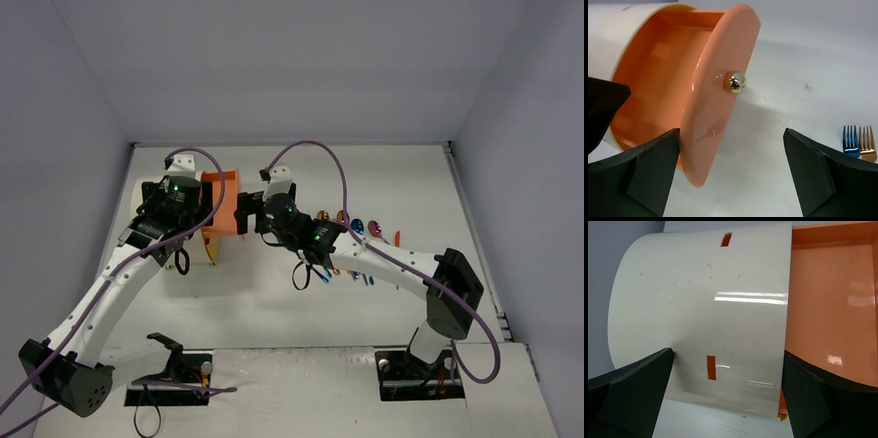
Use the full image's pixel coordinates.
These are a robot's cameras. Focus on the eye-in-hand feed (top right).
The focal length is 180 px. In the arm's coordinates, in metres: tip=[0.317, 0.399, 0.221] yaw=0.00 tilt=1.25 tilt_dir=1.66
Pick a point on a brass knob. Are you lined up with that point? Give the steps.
Brass knob: at (736, 81)
Spot straight below the gripper: (765, 159)
Offset right in the picture ~ 0.007 m (as if seen from straight overhead; perspective puts the point's pixel left of the landing spot)
Offset up in the picture ~ 0.044 m
Picture right, in the arm's axes = (cos(yaw), sin(yaw)) = (cos(0.00), sin(0.00)) = (1.000, 0.000)
Picture up, in the arm's axes = (-sin(yaw), cos(yaw)) = (0.000, 1.000)
Move = offset right * picture right + offset up * picture up = 0.007 * (1.000, 0.000) + 0.044 * (0.000, 1.000) = (0.007, 0.044) m
Target = tip + move = (0.317, 0.399) + (0.007, 0.044) = (0.324, 0.443) m
Length of the move = sqrt(0.007**2 + 0.044**2) = 0.045 m
Lined up (within 0.02 m)? 0.045 >= 0.02, so no
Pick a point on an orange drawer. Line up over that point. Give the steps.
Orange drawer: at (719, 108)
Spot straight below the gripper: (765, 159)
Offset right in the picture ~ -0.013 m
Offset up in the picture ~ 0.025 m
Picture right, in the arm's axes = (cos(yaw), sin(yaw)) = (cos(0.00), sin(0.00)) = (1.000, 0.000)
Picture up, in the arm's axes = (-sin(yaw), cos(yaw)) = (0.000, 1.000)
Move = offset right * picture right + offset up * picture up = -0.013 * (1.000, 0.000) + 0.025 * (0.000, 1.000) = (-0.013, 0.025) m
Target = tip + move = (0.317, 0.399) + (-0.013, 0.025) = (0.304, 0.424) m
Length of the move = sqrt((-0.013)**2 + 0.025**2) = 0.028 m
Lined up to begin with (within 0.02 m)? 0.028 >= 0.02, so no
